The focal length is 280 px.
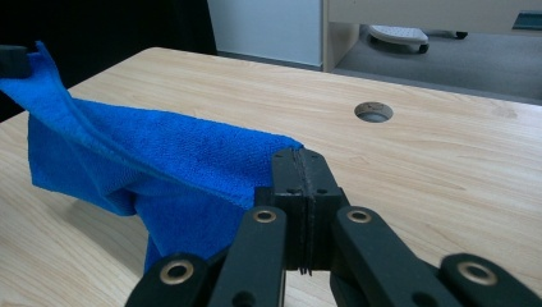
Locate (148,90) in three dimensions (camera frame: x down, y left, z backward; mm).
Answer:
(-113, 218, -497)

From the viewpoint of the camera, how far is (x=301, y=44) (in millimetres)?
1578

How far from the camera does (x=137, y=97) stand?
0.483 m

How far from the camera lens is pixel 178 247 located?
0.171 meters

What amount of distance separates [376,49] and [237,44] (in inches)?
36.13

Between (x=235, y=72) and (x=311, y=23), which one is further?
(x=311, y=23)

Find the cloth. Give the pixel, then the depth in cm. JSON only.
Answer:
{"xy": [160, 159], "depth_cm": 14.3}

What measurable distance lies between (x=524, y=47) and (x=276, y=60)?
144.8cm

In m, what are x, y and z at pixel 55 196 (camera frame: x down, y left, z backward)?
(0.051, 0.253, -0.324)

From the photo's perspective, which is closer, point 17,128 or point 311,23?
point 17,128

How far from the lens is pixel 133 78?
54.2cm

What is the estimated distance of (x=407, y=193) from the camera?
270 millimetres

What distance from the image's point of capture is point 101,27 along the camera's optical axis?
1241 millimetres

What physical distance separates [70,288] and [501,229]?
1.218ft

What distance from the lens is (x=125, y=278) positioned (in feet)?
0.783

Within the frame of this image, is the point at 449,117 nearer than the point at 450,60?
Yes

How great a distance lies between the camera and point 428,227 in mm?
242

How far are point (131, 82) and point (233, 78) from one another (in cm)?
20.4
